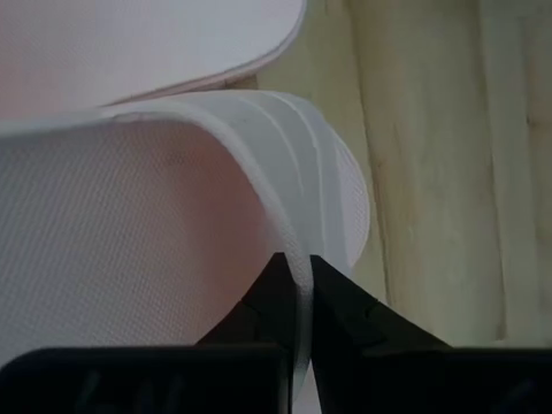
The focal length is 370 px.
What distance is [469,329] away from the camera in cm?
40.5

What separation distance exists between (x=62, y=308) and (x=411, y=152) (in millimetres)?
324

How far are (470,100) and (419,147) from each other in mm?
75

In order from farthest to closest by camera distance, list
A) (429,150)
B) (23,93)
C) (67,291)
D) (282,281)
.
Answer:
(429,150) > (67,291) > (23,93) > (282,281)

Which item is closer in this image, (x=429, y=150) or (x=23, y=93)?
(x=23, y=93)

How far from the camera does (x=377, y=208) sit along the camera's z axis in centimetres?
36.3

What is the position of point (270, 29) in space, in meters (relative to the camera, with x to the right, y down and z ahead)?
(-0.002, -0.069, 0.144)

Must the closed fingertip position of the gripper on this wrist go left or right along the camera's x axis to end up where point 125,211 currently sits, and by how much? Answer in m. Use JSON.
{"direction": "left", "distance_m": 0.067}

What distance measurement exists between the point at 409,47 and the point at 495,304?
28.6 cm

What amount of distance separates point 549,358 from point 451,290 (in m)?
0.399

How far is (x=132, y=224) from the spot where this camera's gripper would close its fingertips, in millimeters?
77

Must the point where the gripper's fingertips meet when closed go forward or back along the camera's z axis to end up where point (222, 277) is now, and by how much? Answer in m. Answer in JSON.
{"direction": "forward", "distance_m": 0.044}

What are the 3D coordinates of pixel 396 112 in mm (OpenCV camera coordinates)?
(114, -90, 359)

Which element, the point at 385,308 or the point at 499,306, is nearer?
the point at 385,308

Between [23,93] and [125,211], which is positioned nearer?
[23,93]

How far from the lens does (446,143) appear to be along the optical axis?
0.377m

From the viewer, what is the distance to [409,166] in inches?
14.49

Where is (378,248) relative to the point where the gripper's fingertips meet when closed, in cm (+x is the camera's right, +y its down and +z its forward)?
(9.4, 2.1, 25.7)

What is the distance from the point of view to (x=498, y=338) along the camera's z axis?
417 mm

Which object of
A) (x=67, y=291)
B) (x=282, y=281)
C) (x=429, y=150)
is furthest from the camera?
(x=429, y=150)

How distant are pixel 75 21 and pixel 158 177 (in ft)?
0.203

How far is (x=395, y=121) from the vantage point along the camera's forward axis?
14.16 inches

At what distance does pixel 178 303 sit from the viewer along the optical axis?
6.19 inches

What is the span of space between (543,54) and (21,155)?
1.574ft

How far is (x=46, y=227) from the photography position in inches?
5.62

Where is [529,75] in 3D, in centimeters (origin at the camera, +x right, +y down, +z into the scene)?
(26.5, -13.8, 39.6)

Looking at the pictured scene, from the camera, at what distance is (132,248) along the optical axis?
0.496ft
